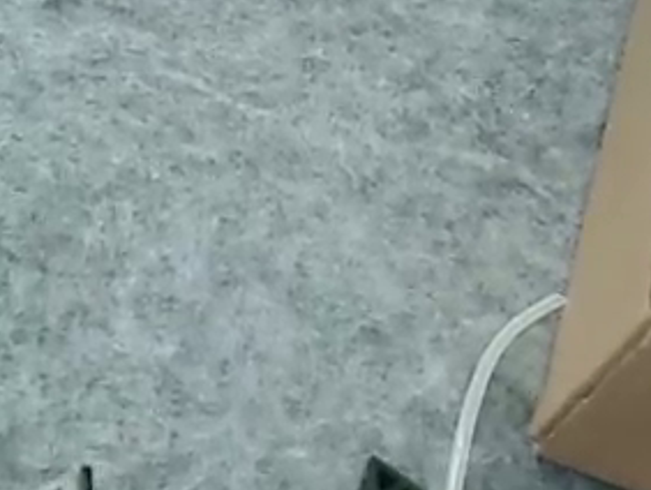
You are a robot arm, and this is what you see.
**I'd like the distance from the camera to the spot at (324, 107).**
0.228m.

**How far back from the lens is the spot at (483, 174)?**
0.224m.

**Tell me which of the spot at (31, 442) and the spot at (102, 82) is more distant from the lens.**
The spot at (102, 82).

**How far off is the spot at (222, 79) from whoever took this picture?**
0.228m.

